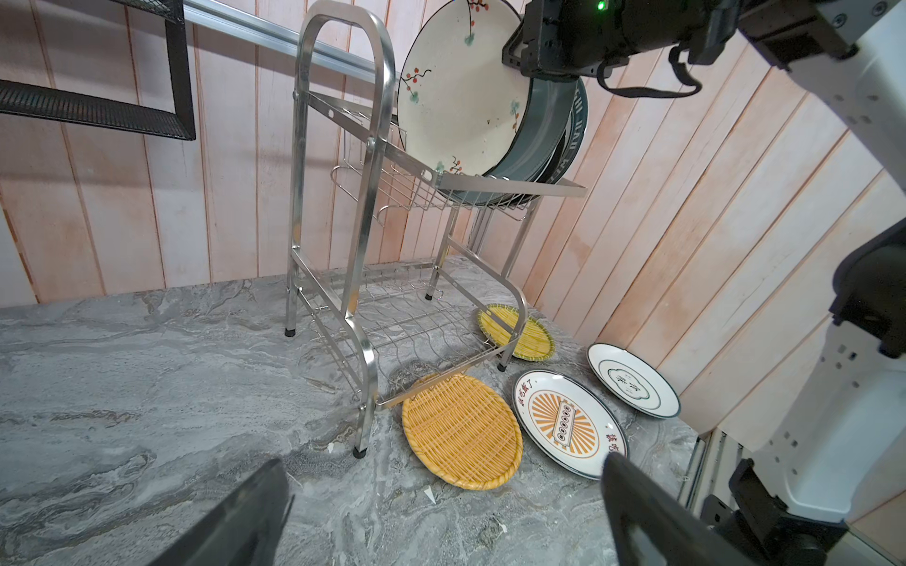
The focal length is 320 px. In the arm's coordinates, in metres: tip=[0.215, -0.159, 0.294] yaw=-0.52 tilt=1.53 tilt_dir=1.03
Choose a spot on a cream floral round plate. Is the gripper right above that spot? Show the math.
Cream floral round plate: at (460, 93)
Spot straight below the gripper: below the image
Gap right in the image ≈ 0.002 m
Gap up in the image ≈ 0.402 m
Image right, in the arm's axes = (cos(yaw), sin(yaw)) = (cos(-0.52), sin(-0.52)) = (0.868, -0.497)
Image up, in the arm's axes = (-sin(yaw), cos(yaw)) = (0.497, 0.868)
Move = gap right × image right + gap up × image up = 0.002 × (0.868, -0.497) + 0.402 × (0.497, 0.868) = (0.202, 0.348) m
Goal = tip + move = (0.215, -0.159) + (0.202, 0.348) = (0.417, 0.189) m
Length of the move = √(0.202² + 0.348²) = 0.402 m
Lined up (within 0.02 m)? 0.402 ≥ 0.02, so no
